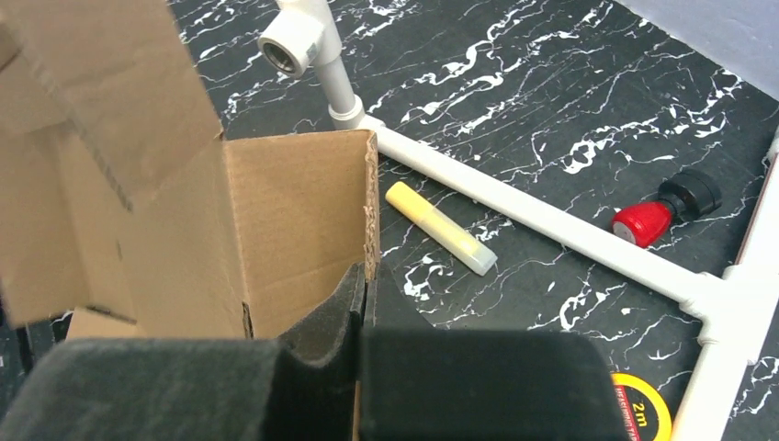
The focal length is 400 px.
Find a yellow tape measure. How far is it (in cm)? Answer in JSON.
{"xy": [642, 404], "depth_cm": 27.6}
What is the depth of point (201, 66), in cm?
51.7
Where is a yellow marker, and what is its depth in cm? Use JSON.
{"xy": [468, 250], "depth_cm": 34.9}
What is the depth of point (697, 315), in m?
0.30
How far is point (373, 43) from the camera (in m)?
0.49
